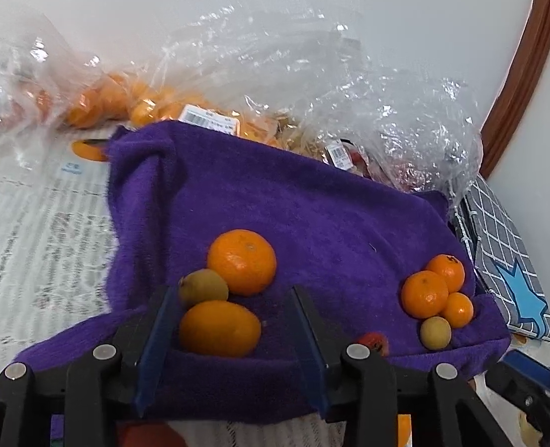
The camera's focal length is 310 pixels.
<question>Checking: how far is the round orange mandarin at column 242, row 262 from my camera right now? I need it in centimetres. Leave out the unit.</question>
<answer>17.0</answer>
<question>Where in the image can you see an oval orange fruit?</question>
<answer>column 219, row 329</answer>
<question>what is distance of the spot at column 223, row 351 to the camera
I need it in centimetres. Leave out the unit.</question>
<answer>13.0</answer>
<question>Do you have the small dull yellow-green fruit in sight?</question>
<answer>yes</answer>
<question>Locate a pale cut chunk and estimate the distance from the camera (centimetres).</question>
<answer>not in view</answer>
